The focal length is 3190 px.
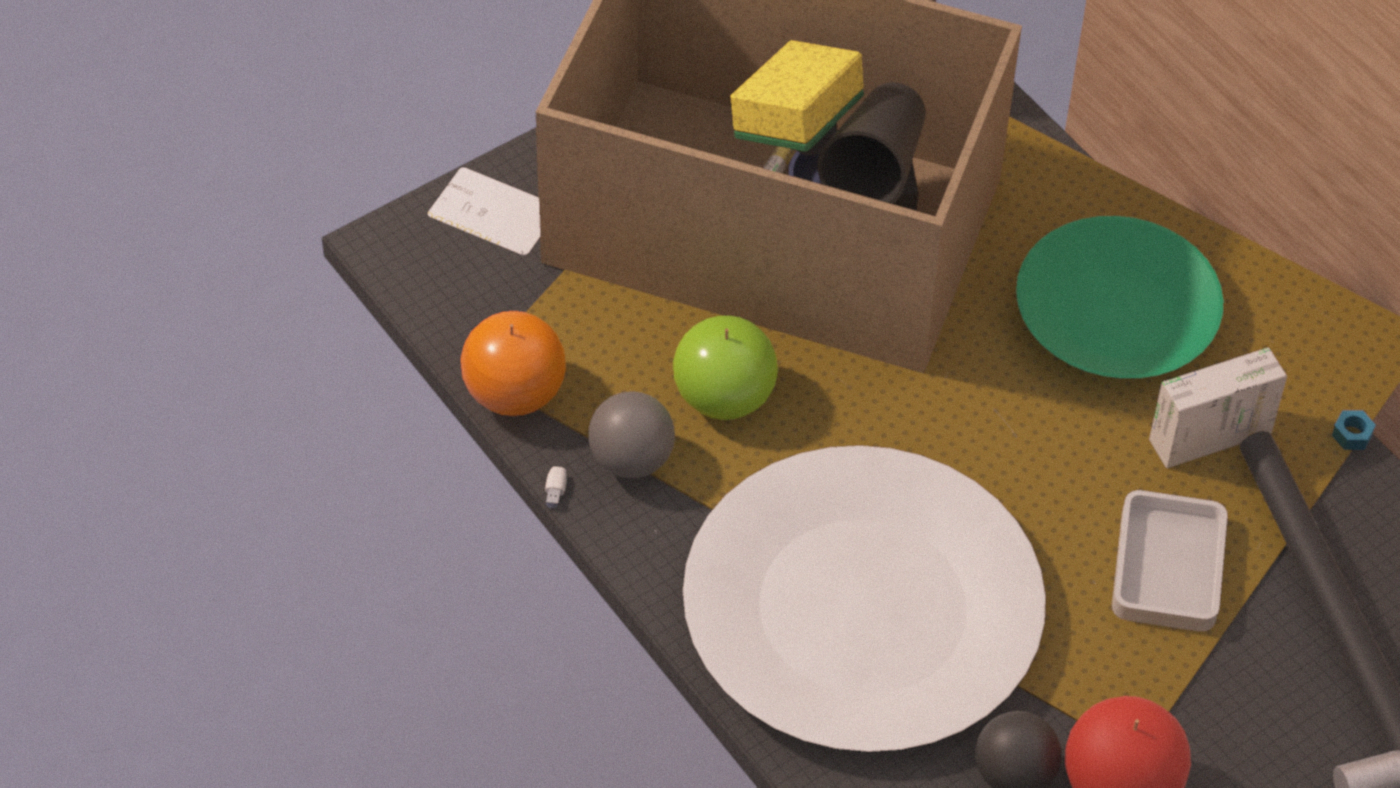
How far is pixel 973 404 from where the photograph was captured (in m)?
2.318

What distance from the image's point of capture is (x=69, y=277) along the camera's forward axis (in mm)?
3340

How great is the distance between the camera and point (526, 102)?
349.5cm

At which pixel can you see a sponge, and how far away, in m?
(797, 96), 2.267 m

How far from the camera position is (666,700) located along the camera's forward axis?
3.047 meters

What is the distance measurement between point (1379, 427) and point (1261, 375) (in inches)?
22.94

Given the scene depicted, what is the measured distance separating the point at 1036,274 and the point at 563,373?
1.199 ft

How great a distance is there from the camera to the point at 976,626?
86.50 inches

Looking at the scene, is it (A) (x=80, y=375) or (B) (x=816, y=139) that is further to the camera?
(A) (x=80, y=375)

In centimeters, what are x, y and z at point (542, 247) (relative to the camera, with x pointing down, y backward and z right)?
(-10.9, -237.4, -11.7)

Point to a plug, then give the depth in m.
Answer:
(555,486), 2.259 m

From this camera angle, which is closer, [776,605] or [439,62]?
[776,605]

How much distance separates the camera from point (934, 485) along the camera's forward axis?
7.401ft

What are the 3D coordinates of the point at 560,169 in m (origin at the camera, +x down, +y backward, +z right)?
(-0.161, -2.294, -0.100)

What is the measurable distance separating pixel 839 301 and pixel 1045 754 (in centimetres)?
39.0

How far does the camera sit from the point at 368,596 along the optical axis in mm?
3111

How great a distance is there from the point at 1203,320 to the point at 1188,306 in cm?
2.2

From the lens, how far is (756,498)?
88.43 inches

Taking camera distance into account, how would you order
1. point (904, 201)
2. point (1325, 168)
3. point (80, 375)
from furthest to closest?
1. point (80, 375)
2. point (1325, 168)
3. point (904, 201)
